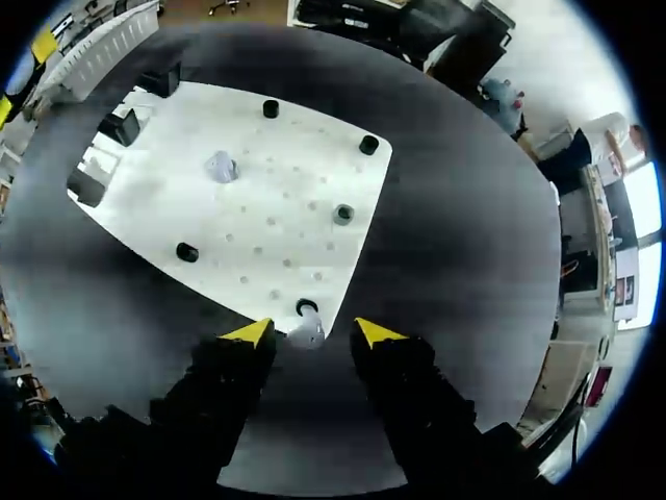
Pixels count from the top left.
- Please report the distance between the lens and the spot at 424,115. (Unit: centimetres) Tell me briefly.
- It's about 18.7 cm away.
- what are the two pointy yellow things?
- they're the tips of the gripper's fingers.
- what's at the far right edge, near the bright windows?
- a person in a white top
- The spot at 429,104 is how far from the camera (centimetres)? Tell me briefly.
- I'd estimate 19.3 cm.
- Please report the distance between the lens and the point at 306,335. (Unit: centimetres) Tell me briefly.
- It's roughly 9.7 cm from the lens.
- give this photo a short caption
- robot gripper over a white board with holes
